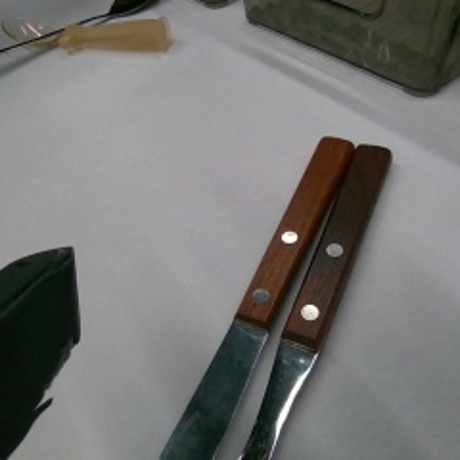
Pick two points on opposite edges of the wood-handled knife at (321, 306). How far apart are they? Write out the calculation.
Physical span ≈ 1.2 cm
Edges: (298, 298), (334, 312)
Apparent span = sqrt((334 - 298)^2 + (312 - 298)^2) = 39 px
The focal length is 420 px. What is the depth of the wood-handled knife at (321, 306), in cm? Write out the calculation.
Distance from the camera = focal length * physical span / apparent span = 420 * 1.2 / 39 = 12.9 cm
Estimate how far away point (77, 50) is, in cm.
29.8
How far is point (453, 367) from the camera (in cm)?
12.8
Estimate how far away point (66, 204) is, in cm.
19.8
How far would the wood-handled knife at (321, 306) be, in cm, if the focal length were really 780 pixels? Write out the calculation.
Distance from the camera = focal length * physical span / apparent span = 780 * 1.2 / 39 = 24.0 cm
